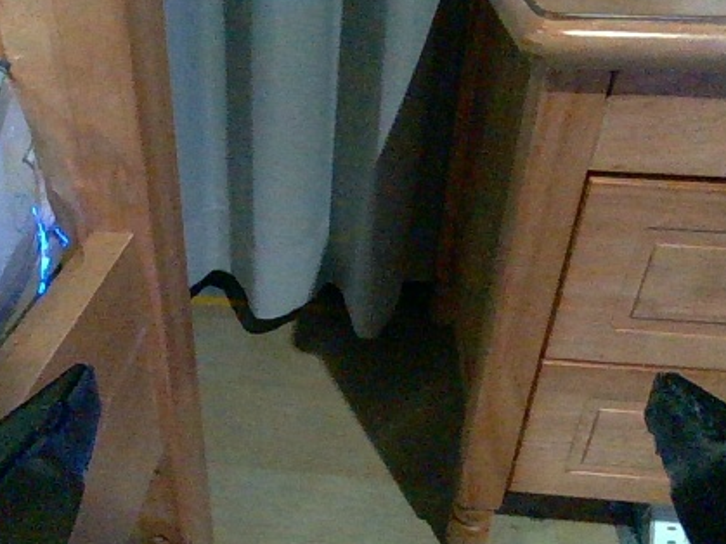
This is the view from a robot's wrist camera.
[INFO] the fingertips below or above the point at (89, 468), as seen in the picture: Above
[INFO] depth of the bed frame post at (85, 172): 33.9 centimeters
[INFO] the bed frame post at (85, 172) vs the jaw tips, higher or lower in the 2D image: Higher
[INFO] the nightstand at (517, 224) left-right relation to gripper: Right
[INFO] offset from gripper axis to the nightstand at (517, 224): 12.1 centimeters to the right, 13.0 centimeters down
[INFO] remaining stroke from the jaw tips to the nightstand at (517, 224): 30.0 centimeters
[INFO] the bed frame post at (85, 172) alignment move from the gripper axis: 11.7 centimeters to the left, 6.7 centimeters down
